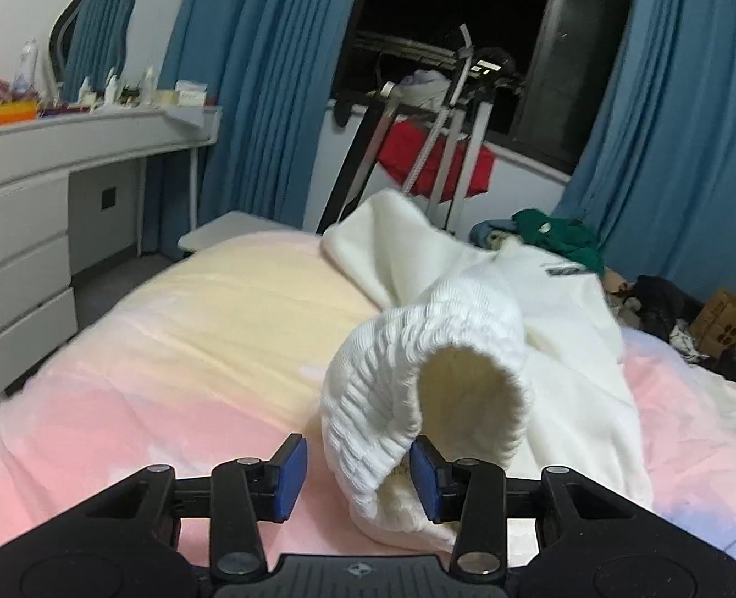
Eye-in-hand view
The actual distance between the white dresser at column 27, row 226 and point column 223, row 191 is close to 1.2 m.
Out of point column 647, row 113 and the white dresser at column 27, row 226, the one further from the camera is point column 647, row 113.
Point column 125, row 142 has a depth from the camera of 1.2 m.
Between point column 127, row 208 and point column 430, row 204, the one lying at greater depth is point column 127, row 208.
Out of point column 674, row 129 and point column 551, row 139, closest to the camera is point column 674, row 129.
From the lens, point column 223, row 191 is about 2.0 m away.
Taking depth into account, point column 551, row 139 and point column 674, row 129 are 0.7 m apart.
